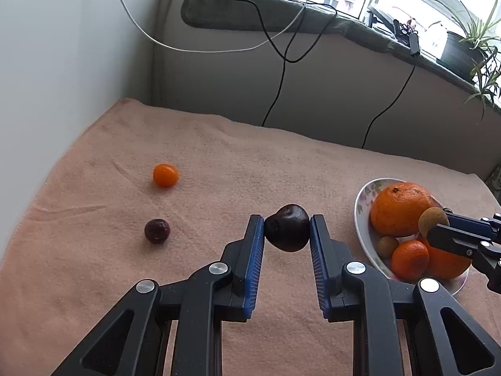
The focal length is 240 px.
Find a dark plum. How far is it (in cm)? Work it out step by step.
Position in the image: (287, 228)
Endpoints: (270, 243), (308, 216)
Span in the image = √((308 - 270)² + (243 - 216)²) = 47 px
Actual span ≈ 2.4 cm
Depth = focal length × actual span / span in the image = 240 × 2.4 / 47 = 12.3 cm
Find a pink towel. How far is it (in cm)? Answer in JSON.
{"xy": [213, 153], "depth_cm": 29.9}
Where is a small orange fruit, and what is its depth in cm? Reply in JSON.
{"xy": [165, 174], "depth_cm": 23.2}
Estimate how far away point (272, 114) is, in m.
0.511
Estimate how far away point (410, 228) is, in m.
0.225
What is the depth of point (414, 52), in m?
0.442
